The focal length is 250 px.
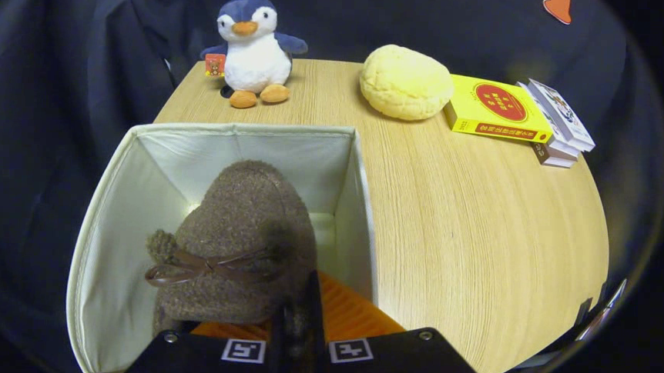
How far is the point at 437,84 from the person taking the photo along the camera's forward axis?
363 millimetres

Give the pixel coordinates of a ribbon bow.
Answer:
(211, 264)

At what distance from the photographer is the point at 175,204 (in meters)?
0.241

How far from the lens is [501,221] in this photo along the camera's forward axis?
1.122 ft

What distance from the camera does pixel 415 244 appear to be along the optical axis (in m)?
0.315

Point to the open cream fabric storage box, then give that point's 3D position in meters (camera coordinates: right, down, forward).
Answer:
(108, 225), at (-0.173, 0.040, 0.140)

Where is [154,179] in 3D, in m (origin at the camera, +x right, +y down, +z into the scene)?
(-0.171, -0.006, 0.202)

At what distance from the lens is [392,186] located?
0.361 metres

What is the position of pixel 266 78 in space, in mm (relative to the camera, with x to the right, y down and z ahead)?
(-108, -210, 383)

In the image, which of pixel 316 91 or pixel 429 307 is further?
pixel 316 91

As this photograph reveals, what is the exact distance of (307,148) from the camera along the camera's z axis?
189 millimetres

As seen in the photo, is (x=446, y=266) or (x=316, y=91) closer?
(x=446, y=266)

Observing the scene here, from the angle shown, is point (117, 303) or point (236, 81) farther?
point (236, 81)

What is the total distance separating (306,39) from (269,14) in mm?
281

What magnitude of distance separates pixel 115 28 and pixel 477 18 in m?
0.956

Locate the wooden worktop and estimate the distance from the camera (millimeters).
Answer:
(478, 225), 336 millimeters

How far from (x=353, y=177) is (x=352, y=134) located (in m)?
0.036

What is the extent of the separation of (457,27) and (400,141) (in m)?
0.413

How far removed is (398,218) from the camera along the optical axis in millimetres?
334

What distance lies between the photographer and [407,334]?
0.243ft
